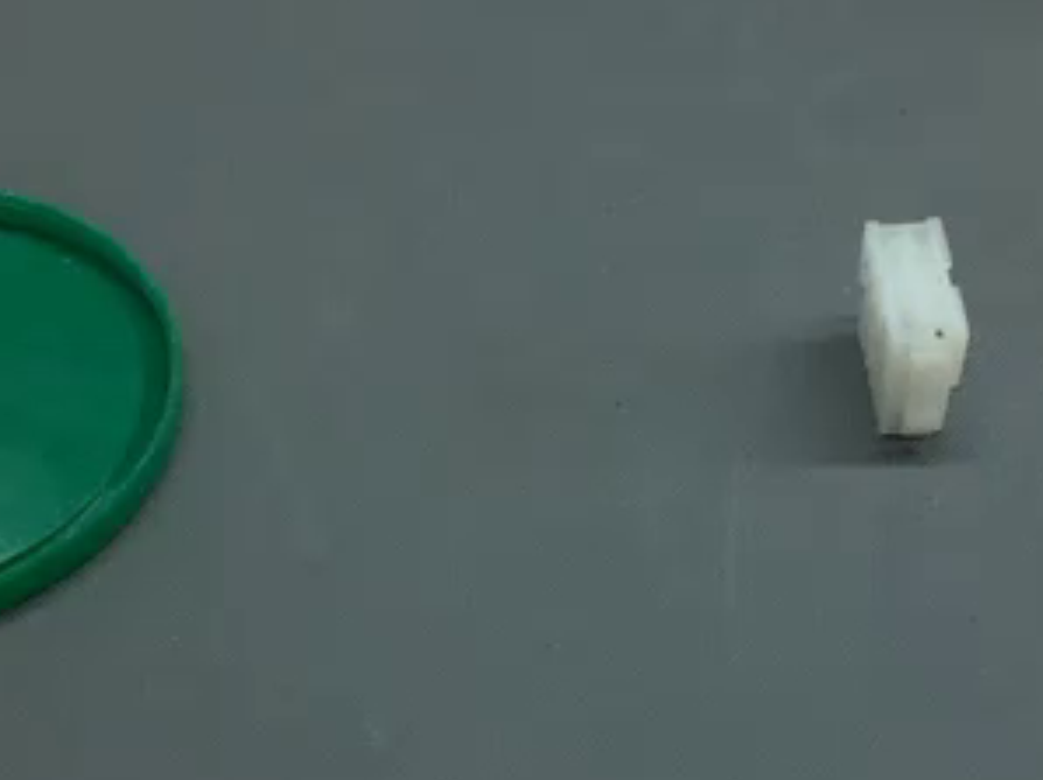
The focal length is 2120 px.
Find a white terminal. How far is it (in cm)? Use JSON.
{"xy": [911, 302], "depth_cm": 31.8}
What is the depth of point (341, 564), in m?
0.317
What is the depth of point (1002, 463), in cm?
32.8
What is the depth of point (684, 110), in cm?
37.7
